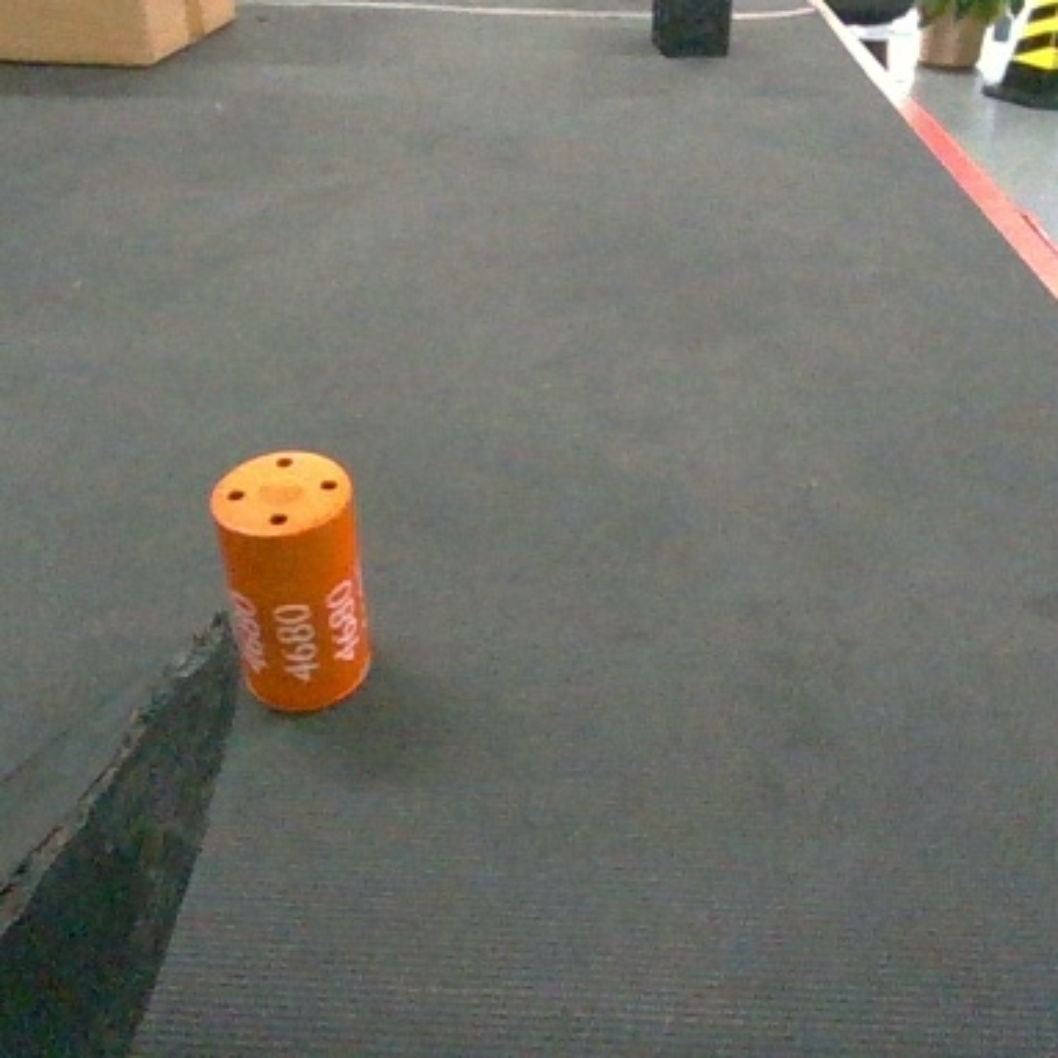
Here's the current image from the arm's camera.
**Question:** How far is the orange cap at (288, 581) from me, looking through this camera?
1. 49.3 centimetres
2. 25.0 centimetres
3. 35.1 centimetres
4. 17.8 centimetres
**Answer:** 3

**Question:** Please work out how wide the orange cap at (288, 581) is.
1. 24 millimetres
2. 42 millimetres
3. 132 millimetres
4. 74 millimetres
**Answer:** 2

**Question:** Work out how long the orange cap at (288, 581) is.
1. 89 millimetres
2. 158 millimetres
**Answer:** 1

